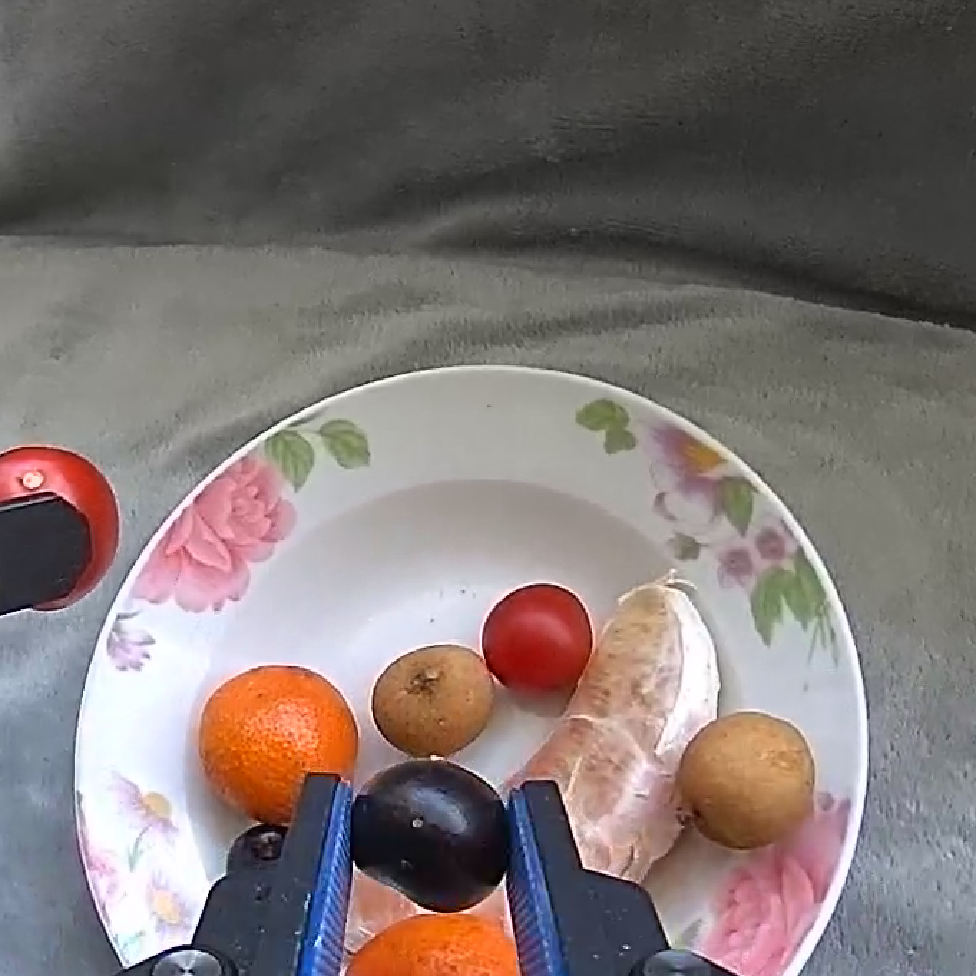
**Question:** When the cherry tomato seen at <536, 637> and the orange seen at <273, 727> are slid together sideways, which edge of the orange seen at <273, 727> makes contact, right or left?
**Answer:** right

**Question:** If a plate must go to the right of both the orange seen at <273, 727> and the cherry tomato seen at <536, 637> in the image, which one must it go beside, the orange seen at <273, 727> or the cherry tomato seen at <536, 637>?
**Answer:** the cherry tomato

